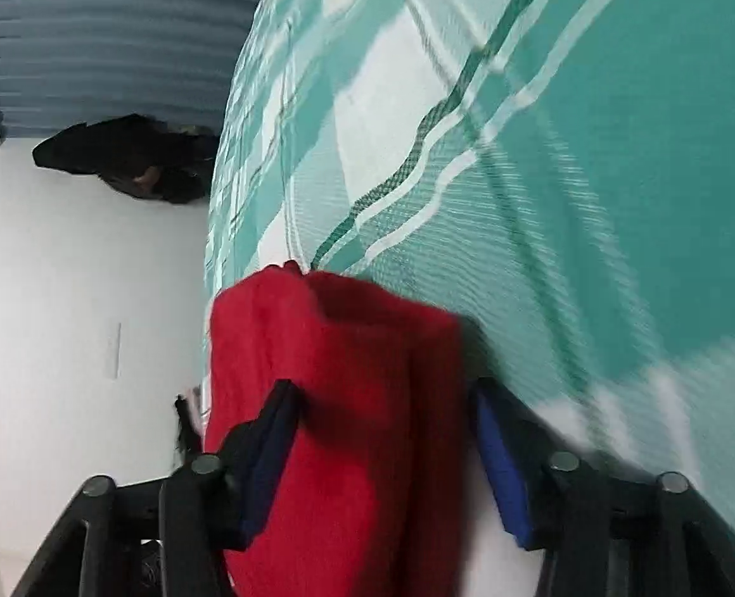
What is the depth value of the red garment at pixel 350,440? 10.0 centimetres
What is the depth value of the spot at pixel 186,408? 172.9 centimetres
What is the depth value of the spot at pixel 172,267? 222.1 centimetres
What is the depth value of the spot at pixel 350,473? 9.7 centimetres
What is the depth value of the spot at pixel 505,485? 6.7 centimetres
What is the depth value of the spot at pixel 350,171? 16.1 centimetres
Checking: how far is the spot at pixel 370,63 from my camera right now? 15.2 centimetres
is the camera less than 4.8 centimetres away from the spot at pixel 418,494 No
